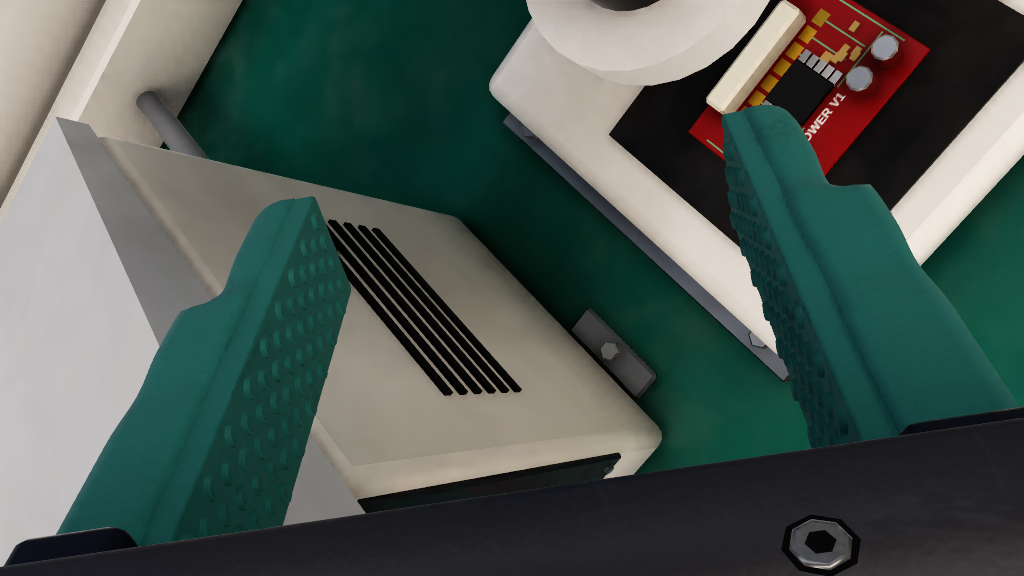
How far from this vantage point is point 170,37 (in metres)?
0.588

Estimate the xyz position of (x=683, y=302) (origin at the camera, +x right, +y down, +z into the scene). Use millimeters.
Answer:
(80, 7, 421)

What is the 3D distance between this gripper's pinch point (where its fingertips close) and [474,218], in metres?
0.340

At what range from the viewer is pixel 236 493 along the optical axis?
0.106m

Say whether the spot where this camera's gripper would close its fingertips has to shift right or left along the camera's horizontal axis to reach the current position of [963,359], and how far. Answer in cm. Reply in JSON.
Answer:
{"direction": "right", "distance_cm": 4.1}

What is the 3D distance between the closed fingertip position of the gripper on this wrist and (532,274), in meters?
0.316

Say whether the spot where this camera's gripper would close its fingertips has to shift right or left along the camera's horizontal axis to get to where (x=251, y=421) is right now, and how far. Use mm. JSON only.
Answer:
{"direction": "left", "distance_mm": 34}

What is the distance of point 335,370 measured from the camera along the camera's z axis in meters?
0.282

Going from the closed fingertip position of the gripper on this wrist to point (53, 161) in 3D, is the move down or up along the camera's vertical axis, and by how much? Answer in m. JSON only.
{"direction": "up", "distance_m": 0.028}

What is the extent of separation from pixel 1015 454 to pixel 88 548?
0.262ft

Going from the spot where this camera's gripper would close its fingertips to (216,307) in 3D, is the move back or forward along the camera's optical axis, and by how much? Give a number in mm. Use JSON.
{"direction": "back", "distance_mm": 27}

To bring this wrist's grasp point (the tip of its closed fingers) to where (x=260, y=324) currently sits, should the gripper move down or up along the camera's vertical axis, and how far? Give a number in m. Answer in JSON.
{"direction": "down", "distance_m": 0.019}

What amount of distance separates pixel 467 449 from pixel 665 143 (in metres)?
0.180

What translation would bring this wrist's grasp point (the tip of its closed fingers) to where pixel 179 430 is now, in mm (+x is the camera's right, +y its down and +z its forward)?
(-40, 30, -48)

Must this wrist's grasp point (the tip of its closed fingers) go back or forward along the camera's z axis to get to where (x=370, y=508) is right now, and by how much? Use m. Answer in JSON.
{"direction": "forward", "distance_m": 0.099}

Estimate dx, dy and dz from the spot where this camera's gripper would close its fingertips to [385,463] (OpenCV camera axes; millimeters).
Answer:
(-38, 64, 106)

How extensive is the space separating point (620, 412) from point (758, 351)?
6.6cm

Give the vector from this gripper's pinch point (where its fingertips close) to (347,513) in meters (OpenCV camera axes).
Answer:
(-0.044, 0.071, 0.077)

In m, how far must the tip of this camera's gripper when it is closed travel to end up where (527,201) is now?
0.322

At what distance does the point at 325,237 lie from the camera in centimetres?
15.1
